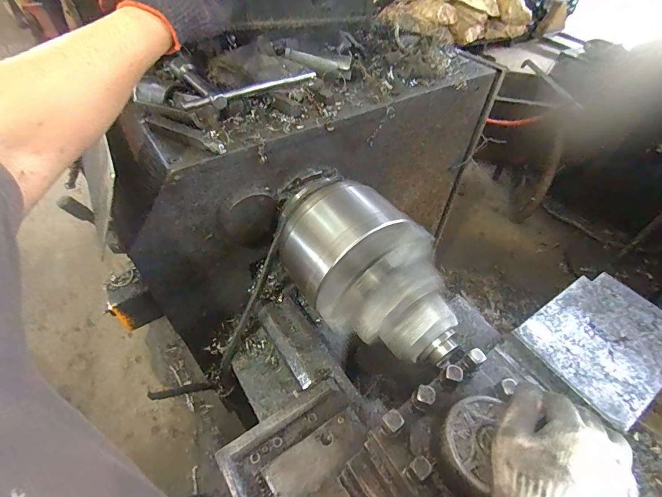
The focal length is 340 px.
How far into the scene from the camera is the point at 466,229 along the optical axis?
2.05m

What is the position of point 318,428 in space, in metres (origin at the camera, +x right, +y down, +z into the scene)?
(-0.019, 0.267, 0.507)

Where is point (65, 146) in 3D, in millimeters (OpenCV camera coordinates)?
(-235, -91, 303)

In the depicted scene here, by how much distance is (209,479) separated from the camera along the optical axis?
3.711ft

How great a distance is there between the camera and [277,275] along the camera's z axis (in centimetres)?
72.0

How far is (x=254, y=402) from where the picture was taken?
63.0cm

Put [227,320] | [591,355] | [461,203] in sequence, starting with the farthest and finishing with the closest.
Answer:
[461,203] > [227,320] > [591,355]

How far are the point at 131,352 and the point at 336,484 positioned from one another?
1.29 metres

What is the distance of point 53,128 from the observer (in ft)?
0.95

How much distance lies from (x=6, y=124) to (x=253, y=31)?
393 mm

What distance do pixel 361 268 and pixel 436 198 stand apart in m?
0.53

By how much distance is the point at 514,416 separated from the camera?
0.954 feet

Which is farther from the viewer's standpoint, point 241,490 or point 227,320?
point 227,320

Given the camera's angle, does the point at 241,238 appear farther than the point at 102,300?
No

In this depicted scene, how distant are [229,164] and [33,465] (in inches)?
14.75

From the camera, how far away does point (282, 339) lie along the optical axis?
0.62 meters

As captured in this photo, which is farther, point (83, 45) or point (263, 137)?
point (263, 137)

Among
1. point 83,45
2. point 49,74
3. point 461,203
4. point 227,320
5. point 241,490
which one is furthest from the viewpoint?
point 461,203

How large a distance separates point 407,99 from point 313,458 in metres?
0.60

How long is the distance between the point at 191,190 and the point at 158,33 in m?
0.19

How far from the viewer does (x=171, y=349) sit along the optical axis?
4.753 ft

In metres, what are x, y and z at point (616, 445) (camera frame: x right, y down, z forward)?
(0.235, 0.162, 0.281)

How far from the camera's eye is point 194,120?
1.564 ft
